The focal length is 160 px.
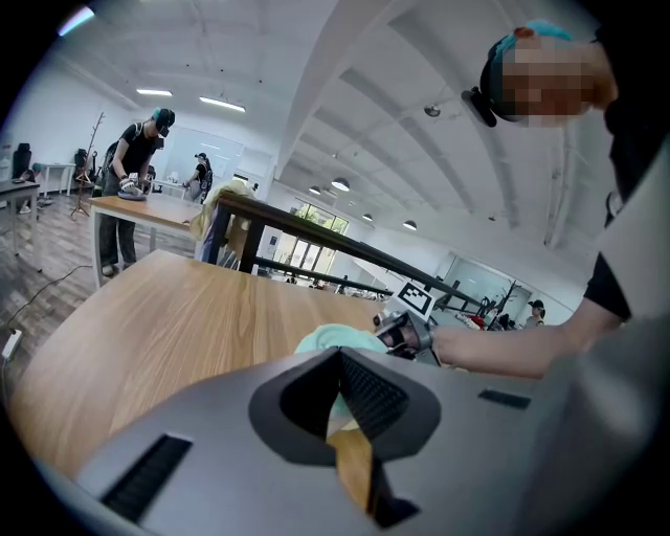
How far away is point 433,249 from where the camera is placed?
5.472m

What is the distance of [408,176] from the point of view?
4.102m

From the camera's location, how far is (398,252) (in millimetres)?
6347

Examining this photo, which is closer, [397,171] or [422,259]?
[397,171]

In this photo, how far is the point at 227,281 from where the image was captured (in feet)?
1.453

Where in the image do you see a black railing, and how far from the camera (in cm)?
(314, 236), 69.9 cm

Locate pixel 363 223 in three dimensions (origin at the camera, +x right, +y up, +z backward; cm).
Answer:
(136.3, 222.4, -713.0)

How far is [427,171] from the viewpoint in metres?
3.485

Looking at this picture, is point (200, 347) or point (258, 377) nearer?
point (258, 377)

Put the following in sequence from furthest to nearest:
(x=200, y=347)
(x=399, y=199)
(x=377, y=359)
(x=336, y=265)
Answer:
1. (x=336, y=265)
2. (x=399, y=199)
3. (x=200, y=347)
4. (x=377, y=359)

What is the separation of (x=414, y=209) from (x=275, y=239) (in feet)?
18.638

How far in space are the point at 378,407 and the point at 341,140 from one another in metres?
5.036

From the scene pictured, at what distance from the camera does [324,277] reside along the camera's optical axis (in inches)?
32.86

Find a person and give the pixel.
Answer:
(142,157)

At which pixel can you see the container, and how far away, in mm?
(333,338), 145 mm

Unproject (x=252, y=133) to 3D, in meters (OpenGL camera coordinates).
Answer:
(-2.234, 3.776, -3.227)

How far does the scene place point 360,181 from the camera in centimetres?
557.6

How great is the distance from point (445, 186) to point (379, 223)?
345.6 cm

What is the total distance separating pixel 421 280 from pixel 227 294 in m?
1.231

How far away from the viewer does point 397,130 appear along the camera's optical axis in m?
2.607
